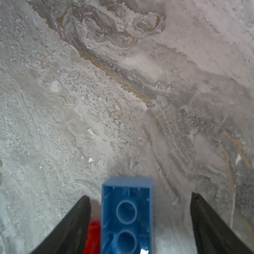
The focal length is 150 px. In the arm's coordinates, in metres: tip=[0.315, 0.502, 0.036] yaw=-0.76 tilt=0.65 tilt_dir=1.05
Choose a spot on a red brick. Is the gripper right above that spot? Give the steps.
Red brick: at (93, 237)
Going straight down, the gripper lands at: (137, 202)
Error right in the image: about -0.032 m
Error up in the image: about -0.025 m
Image right, in the arm's axes = (cos(yaw), sin(yaw)) = (cos(-0.76), sin(-0.76)) = (0.725, -0.689)
Image up, in the arm's axes = (-sin(yaw), cos(yaw)) = (0.689, 0.725)
Move = error right * image right + error up * image up = -0.032 * (0.725, -0.689) + (-0.025) * (0.689, 0.725) = (-0.040, 0.004) m
New position = tip + move = (0.315, 0.502) + (-0.040, 0.004) = (0.275, 0.506) m
Length of the move = sqrt((-0.040)^2 + 0.004^2) = 0.040 m
Lined up (within 0.02 m)? 0.040 >= 0.02, so no
